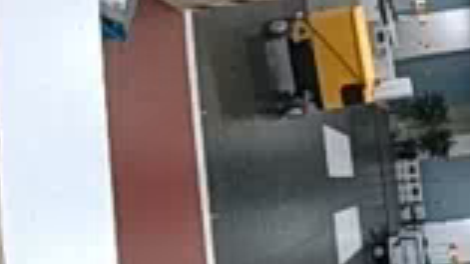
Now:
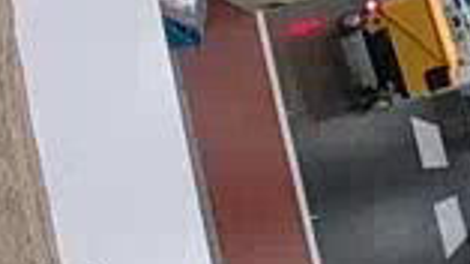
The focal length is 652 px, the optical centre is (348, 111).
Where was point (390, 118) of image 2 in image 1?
[303, 125]
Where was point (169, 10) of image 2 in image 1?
[101, 5]
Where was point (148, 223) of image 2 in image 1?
[72, 261]
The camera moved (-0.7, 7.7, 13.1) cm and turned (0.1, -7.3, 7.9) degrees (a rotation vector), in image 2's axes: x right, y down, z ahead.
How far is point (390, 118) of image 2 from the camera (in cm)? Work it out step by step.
Same point in image 1: (303, 125)
Lens distortion: small
With the camera's turn undone = (303, 125) rotated by (-0.1, 7.3, -7.9) degrees = (388, 126)
Parallax in y = 126 - 118 = 8 px, too small to triangulate
Depth ≈ 580.9 cm
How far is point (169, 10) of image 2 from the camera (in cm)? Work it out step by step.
Same point in image 1: (101, 5)
Lens distortion: small
With the camera's turn undone = (101, 5) rotated by (-0.1, 7.3, -7.9) degrees = (180, 38)
Parallax in y = 38 - 10 = 28 px
Pixels from centre = 38 - 111 = -73 px
Depth = (focal length · move down - pixels from centre · move ahead) / parallax = (652 · 7.7 - (-73) · 13.1) / 28 = (5020.4 - (-956.3)) / 28 = 5976.7 / 28 = 213.5 cm
